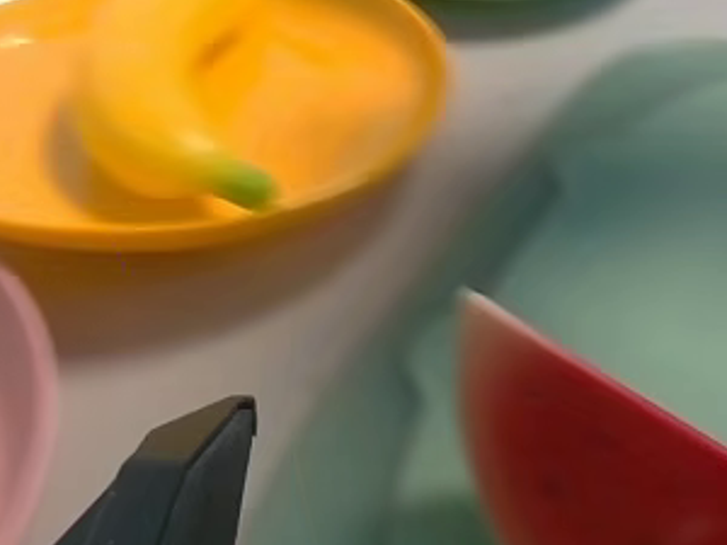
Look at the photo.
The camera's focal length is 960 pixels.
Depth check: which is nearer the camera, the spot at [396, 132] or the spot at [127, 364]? the spot at [127, 364]
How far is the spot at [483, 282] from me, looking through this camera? 263 mm
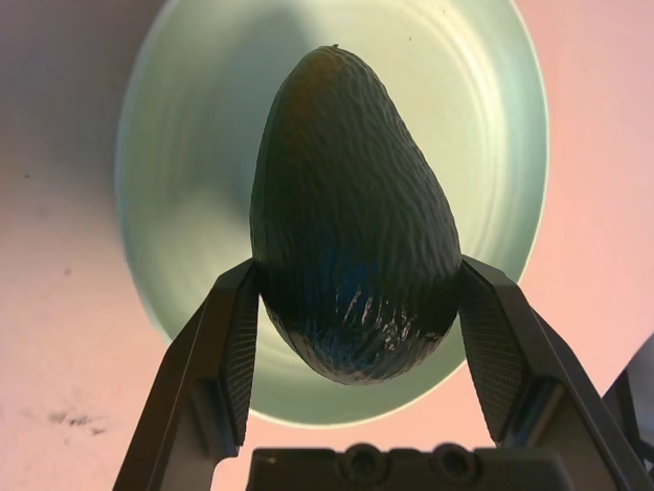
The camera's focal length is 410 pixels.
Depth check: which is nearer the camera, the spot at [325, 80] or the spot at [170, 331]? the spot at [325, 80]
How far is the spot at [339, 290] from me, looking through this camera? 92 mm
